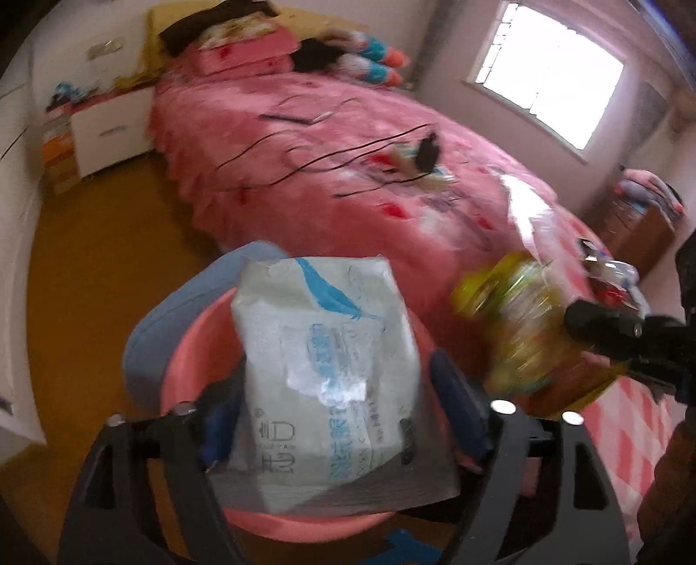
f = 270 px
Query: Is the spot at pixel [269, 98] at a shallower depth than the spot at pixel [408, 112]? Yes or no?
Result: yes
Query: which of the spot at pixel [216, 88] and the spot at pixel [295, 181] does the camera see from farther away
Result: the spot at pixel [216, 88]
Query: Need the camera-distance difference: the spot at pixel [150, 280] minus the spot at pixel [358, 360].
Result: 61.1 cm
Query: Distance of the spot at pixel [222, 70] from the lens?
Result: 88.5 cm
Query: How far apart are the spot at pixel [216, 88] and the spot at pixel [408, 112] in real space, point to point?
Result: 92.2 cm
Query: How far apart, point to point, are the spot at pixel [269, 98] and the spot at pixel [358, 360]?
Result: 101.7 cm
